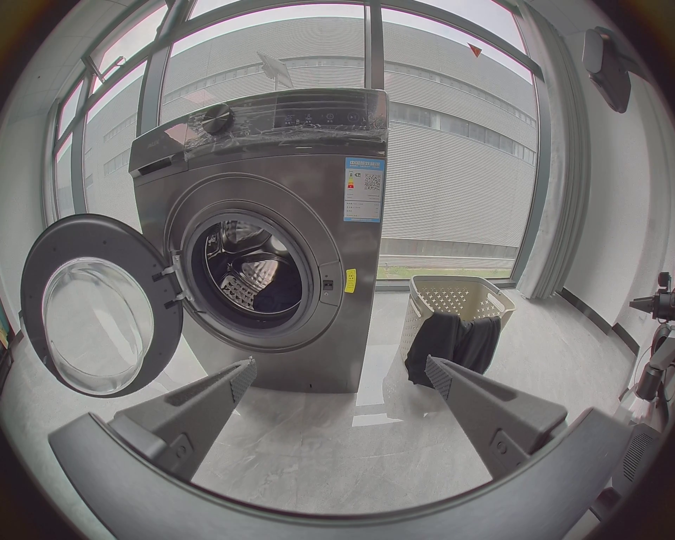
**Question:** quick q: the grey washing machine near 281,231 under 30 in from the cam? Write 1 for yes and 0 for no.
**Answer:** 1

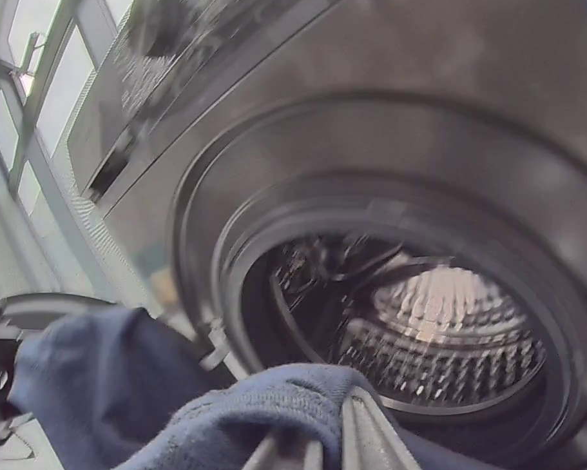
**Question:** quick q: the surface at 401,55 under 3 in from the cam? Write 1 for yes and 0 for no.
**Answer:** 0

